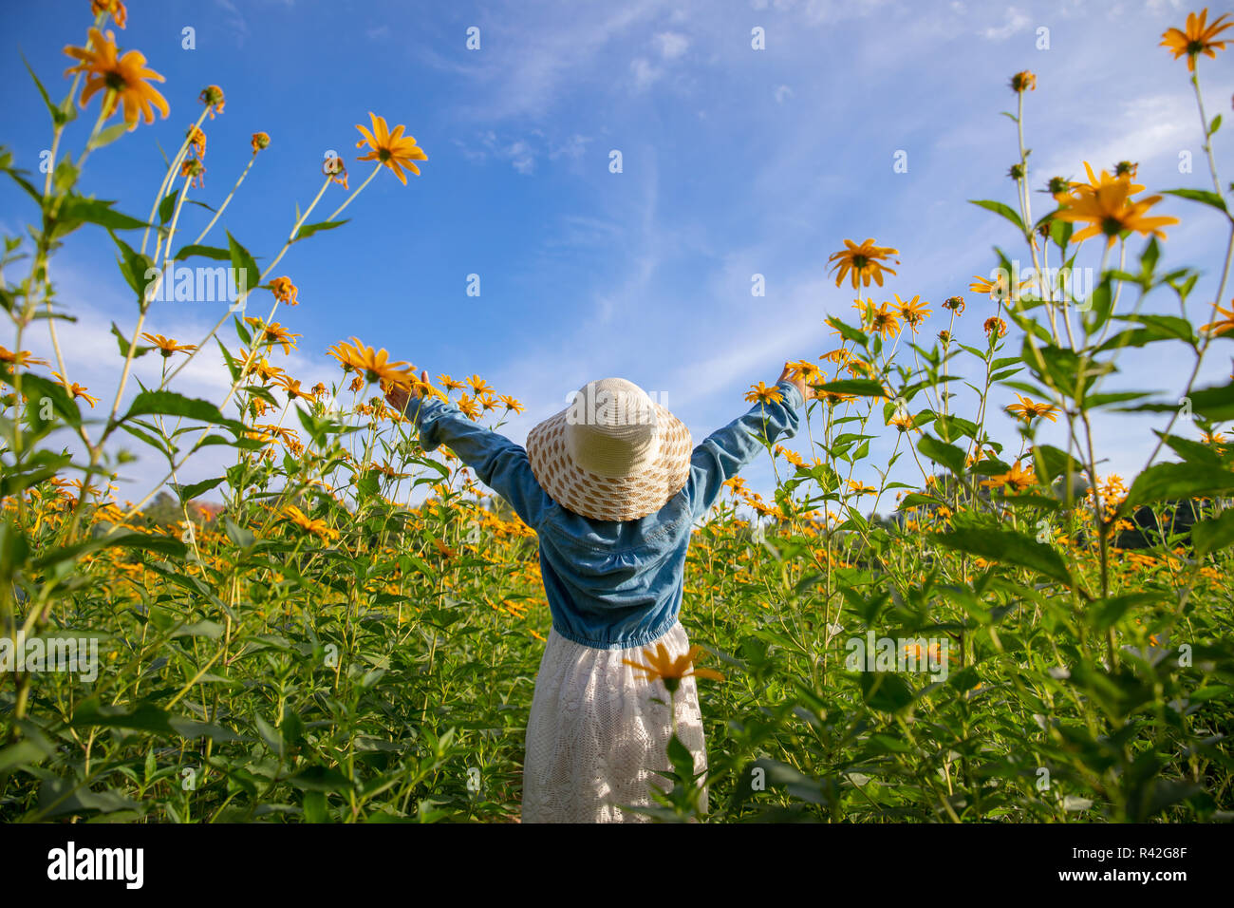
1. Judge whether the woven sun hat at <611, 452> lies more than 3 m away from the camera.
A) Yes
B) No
B
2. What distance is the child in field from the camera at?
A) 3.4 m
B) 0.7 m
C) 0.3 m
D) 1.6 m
D
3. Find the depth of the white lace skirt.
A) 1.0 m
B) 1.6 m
B
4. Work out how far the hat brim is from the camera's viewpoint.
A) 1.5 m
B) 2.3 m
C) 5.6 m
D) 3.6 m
A
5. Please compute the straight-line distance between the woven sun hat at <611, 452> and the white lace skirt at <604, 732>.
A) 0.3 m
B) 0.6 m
B
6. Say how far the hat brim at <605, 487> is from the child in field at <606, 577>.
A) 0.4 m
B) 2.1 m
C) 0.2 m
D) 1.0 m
C
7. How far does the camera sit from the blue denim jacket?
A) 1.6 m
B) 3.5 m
A
